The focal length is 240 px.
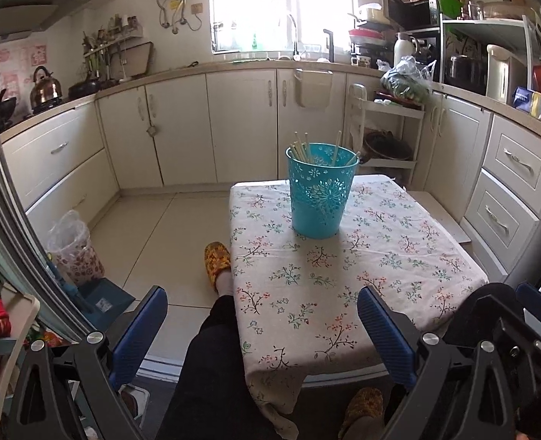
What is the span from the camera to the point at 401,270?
15.13 inches

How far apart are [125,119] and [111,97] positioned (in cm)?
17.9

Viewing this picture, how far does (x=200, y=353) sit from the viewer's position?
0.320 meters

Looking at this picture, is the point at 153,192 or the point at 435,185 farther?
the point at 153,192

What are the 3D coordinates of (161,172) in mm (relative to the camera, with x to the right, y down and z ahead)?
(-693, -306, 1370)

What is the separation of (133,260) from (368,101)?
1.307m

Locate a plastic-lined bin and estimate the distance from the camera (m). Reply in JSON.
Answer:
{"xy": [75, 247], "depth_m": 0.709}

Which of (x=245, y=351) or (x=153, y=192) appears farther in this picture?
(x=153, y=192)

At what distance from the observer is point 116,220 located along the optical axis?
1248 millimetres

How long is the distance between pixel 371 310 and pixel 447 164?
1.087 metres

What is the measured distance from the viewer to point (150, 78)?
3.342 feet

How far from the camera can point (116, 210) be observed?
52.34 inches

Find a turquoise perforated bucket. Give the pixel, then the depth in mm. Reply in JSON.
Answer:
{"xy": [318, 193], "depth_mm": 402}

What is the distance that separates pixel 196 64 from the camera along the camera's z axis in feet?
4.638

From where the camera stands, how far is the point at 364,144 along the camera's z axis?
1.141m

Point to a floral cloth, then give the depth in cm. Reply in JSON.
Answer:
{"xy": [343, 279], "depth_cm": 37.8}

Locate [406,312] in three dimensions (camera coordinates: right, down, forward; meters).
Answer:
(0.215, 0.144, 0.308)

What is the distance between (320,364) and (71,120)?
149.6cm

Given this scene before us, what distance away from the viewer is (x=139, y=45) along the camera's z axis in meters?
1.235

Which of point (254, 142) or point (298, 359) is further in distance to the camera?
point (254, 142)
